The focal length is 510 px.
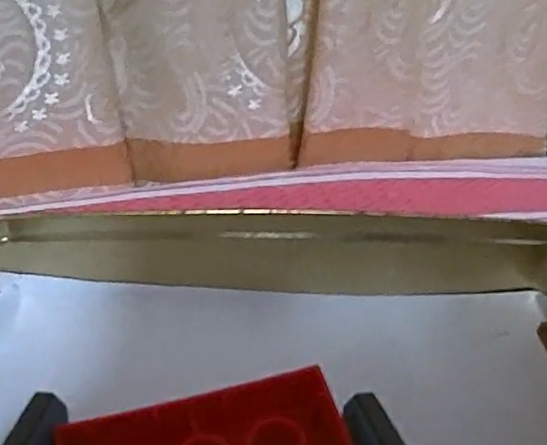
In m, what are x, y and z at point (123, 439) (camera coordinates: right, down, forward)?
(-0.031, 0.046, 0.097)

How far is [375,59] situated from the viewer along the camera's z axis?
327 mm

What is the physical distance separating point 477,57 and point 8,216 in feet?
1.112

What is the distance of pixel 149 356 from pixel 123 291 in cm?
3.9

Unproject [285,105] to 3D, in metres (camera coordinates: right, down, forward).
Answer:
(0.009, -0.079, 0.337)

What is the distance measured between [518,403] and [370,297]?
0.087 metres

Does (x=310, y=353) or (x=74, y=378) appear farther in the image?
(x=310, y=353)

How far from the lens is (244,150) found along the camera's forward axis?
0.348 meters

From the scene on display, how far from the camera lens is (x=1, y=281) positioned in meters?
0.210

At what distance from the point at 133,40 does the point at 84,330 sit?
0.608 ft

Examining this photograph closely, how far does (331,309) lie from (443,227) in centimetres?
6.5

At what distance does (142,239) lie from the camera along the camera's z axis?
8.53 inches

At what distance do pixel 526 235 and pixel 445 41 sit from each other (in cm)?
17.7

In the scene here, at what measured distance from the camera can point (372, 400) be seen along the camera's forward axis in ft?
0.352

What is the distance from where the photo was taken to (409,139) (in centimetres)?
38.4

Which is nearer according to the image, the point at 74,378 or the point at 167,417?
the point at 167,417

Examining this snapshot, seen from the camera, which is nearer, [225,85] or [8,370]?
[8,370]

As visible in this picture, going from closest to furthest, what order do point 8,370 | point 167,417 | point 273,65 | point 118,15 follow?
1. point 167,417
2. point 8,370
3. point 118,15
4. point 273,65

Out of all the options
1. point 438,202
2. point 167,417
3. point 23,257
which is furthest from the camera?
point 438,202

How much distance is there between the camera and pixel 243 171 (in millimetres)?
355

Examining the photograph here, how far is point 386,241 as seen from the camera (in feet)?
0.745

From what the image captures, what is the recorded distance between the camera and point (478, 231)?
0.227 m

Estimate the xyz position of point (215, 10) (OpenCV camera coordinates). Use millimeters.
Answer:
(-32, -130, 290)
